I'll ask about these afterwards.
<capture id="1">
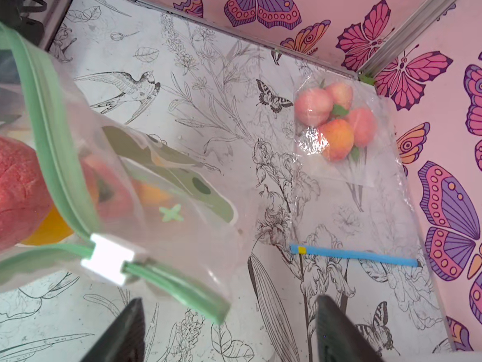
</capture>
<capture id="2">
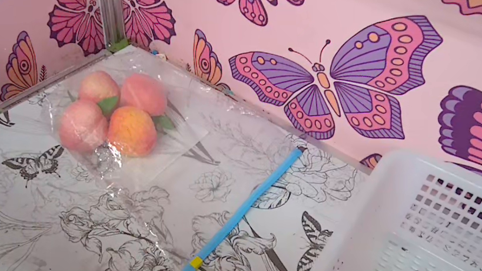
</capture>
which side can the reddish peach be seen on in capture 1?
right

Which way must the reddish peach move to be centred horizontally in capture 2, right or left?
right

